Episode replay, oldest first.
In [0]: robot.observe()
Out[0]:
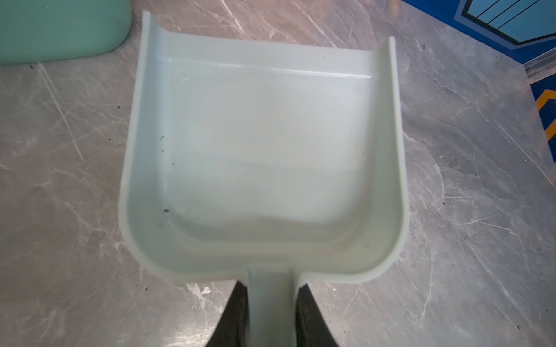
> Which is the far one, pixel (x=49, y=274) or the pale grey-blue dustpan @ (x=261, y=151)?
pixel (x=49, y=274)
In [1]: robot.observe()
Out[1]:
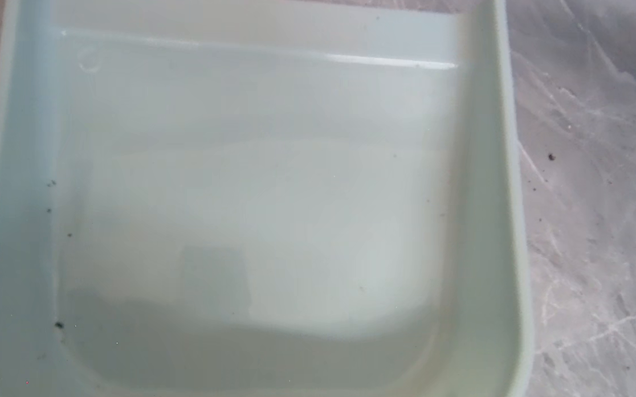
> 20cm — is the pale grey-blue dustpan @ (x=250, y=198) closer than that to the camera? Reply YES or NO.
YES.
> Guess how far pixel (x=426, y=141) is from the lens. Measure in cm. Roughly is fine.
15
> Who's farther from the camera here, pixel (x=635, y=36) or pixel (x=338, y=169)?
pixel (x=635, y=36)
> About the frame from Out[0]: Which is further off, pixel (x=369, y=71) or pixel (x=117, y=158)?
pixel (x=117, y=158)
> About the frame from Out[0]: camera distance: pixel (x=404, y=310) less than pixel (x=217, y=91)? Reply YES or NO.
NO.
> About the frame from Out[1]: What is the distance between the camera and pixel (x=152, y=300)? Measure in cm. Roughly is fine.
10
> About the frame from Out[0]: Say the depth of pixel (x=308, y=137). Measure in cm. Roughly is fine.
11
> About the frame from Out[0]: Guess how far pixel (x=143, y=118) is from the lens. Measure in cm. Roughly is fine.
10
